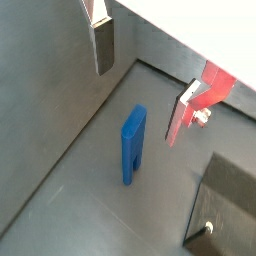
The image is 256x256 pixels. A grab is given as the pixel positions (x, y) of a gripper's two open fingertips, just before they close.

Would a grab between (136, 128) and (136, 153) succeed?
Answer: No

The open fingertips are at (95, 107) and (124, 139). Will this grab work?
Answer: No

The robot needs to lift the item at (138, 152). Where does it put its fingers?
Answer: [[120, 131], [146, 150]]

